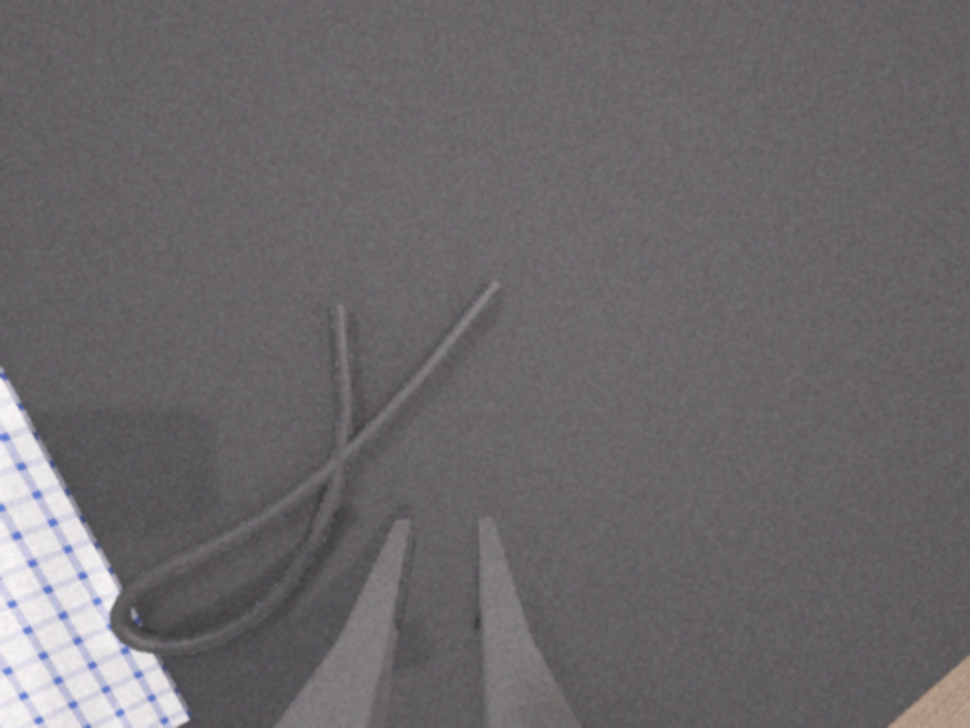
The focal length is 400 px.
**how should u move the fingers to reach the point at (499, 74) (side, height, depth)
In inches, please. Count right and down and forward as positive.**
[0.9, -5.6, 5.2]

**The point at (364, 325) is the target. How far do I shift sideways and vertically to align (inches)? Use signs: + is right and down.**
[-1.5, -1.6]

**whats the distance to the point at (48, 505) from the gripper fingers
In inches, please.**
6.1

**How far ahead, along the approach direction, is the point at (364, 325) from the gripper fingers (inches)?**
2.9

